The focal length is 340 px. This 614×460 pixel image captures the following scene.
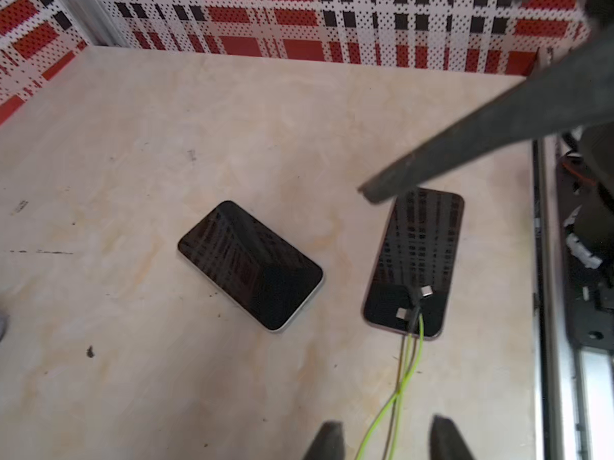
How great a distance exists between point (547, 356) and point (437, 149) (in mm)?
264

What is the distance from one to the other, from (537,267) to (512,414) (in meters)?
0.127

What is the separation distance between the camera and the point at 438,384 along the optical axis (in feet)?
0.823

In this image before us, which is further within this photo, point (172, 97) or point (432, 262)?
point (172, 97)

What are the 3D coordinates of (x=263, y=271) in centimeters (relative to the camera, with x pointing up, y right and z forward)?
(-3.7, -3.7, 34.3)

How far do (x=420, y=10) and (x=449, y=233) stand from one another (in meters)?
0.340

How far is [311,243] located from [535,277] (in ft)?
0.706

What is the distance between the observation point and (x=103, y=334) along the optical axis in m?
0.356

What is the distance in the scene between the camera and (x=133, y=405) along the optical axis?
1.021 feet

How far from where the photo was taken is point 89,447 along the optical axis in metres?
0.303

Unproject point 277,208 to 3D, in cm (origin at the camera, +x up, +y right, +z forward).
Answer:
(2.1, -2.7, 38.9)

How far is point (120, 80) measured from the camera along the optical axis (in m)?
0.600

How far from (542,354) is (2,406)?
1.465 feet

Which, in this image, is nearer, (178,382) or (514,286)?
(514,286)

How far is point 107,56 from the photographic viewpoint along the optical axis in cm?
65.2

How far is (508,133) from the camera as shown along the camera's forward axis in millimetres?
65

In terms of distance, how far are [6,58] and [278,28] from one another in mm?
392

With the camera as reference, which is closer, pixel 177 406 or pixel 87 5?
pixel 177 406

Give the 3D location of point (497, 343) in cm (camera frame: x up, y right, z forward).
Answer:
(-8.8, 15.6, 25.3)

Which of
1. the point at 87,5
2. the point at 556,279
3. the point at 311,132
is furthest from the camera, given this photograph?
the point at 87,5

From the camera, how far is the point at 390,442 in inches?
9.45

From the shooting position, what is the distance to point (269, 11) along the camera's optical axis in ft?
1.885

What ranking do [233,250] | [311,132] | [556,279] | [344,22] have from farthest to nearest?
[344,22] > [311,132] > [233,250] > [556,279]
